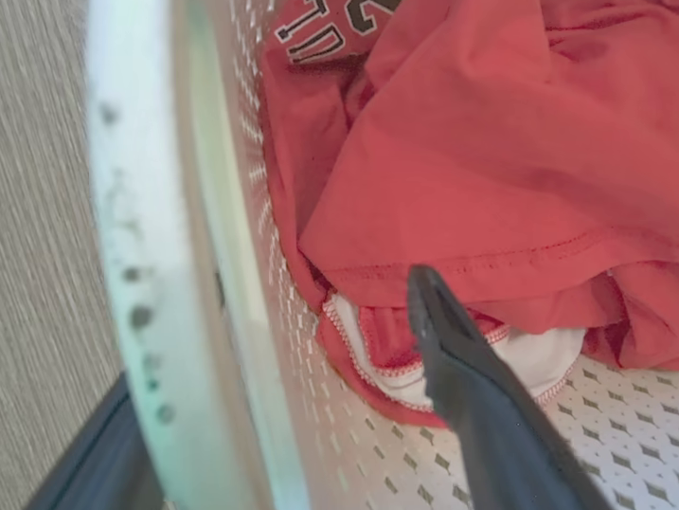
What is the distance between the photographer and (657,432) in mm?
178

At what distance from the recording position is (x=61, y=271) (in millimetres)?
203

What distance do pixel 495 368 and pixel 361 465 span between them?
9.8 centimetres

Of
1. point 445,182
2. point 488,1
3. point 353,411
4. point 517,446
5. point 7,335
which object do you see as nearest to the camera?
point 517,446

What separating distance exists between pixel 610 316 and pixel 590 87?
92 millimetres

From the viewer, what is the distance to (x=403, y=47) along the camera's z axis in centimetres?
14.2

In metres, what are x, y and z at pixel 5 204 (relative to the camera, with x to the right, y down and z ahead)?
(-0.145, -0.022, 0.193)

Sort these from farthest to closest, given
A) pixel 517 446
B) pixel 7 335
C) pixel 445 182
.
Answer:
pixel 7 335
pixel 445 182
pixel 517 446

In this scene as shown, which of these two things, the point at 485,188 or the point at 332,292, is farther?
the point at 332,292

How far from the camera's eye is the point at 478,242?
161 millimetres

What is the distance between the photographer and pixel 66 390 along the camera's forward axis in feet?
0.706

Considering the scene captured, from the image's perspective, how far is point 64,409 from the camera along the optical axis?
21.7 centimetres

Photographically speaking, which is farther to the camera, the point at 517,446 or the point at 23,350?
the point at 23,350

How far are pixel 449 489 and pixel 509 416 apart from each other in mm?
107

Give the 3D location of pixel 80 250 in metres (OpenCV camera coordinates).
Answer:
(-0.116, -0.002, 0.203)

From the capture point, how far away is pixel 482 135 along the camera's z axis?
0.138 meters

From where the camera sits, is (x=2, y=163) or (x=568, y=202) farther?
(x=2, y=163)

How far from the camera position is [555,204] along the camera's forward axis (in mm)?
154

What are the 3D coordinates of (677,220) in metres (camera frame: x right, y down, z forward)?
(0.109, -0.011, 0.148)

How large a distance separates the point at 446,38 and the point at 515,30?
0.83 inches

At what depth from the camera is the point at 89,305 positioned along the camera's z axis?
0.208m

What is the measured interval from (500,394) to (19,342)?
218 mm
